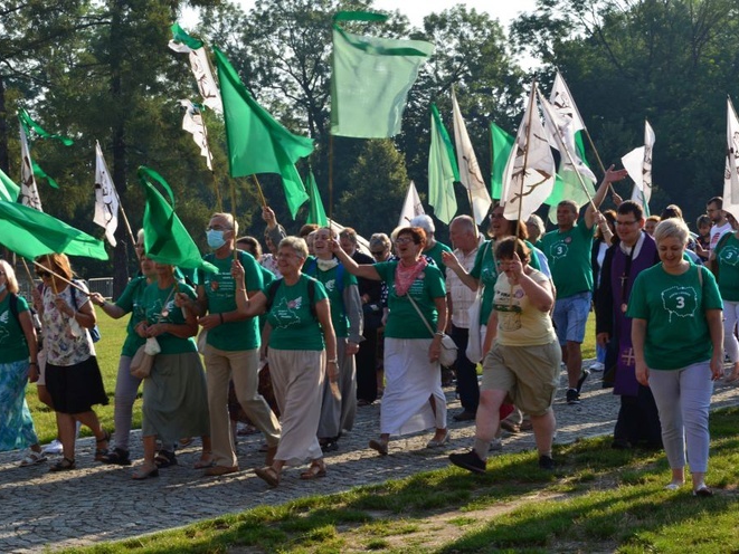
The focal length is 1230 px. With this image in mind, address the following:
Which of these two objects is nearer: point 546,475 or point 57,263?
point 546,475

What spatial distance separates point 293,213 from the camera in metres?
10.1

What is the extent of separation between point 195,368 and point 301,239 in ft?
4.43

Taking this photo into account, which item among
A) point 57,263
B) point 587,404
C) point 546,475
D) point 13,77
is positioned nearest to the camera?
point 546,475

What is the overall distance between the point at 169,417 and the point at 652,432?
12.1 ft

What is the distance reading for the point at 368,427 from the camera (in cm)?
1163

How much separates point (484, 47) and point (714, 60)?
525 inches

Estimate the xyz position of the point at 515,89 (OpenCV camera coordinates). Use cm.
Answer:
(843, -1078, 7086)

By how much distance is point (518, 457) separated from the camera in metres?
9.21

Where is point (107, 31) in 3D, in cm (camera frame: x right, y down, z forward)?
(-1055, -989, 4953)

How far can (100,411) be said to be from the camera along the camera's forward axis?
13.3 metres

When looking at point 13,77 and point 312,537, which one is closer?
point 312,537

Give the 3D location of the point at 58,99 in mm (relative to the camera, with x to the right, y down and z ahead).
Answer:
(-10810, -6164, 42718)

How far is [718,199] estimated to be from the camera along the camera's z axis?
50.7ft

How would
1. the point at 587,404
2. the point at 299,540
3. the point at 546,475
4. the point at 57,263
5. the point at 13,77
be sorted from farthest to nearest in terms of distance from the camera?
the point at 13,77
the point at 587,404
the point at 57,263
the point at 546,475
the point at 299,540

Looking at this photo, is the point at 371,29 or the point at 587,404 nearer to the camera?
the point at 587,404

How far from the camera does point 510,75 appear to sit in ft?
234

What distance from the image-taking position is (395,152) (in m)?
58.6

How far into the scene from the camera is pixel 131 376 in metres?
9.77

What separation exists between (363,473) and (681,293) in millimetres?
2875

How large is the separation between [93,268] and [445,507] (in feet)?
170

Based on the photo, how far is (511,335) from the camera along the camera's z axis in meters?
8.66

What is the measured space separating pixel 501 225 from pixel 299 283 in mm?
1648
